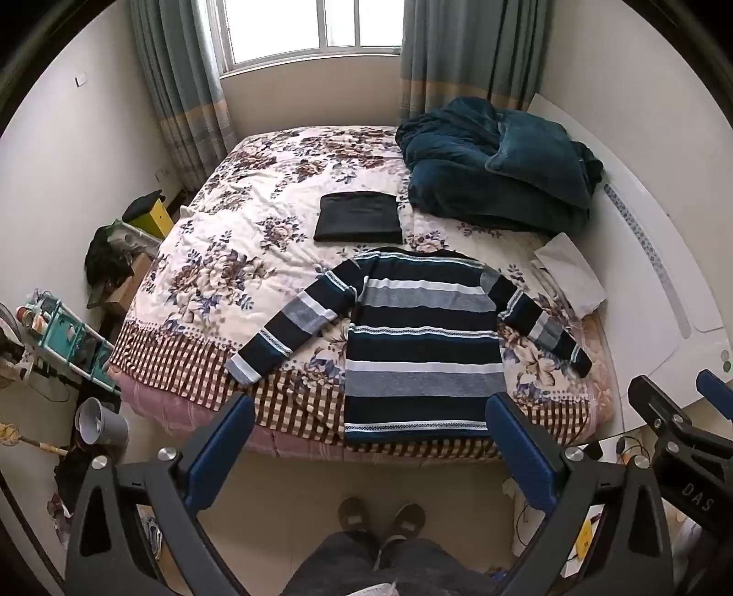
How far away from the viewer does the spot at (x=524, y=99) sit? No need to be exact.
113 centimetres.
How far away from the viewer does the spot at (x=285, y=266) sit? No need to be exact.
83 centimetres.
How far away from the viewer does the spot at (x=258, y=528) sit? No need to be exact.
97 centimetres.
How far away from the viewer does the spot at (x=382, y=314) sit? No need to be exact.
76 centimetres.
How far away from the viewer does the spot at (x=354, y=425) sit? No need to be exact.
62 centimetres.
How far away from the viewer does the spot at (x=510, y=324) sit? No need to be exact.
74 centimetres.
